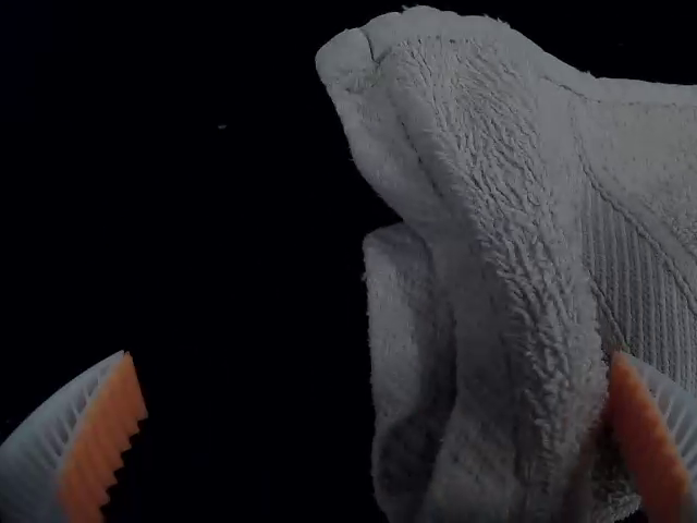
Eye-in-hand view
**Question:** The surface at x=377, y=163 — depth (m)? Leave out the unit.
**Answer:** 0.133

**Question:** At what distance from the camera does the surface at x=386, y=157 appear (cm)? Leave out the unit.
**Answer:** 13.2

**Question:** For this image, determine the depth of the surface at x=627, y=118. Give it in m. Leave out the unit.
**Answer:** 0.155

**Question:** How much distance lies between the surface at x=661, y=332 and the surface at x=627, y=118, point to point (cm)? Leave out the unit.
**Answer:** 6.4

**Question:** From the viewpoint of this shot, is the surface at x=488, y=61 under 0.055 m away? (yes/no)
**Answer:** no

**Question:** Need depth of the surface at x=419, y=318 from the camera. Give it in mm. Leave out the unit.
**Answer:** 126

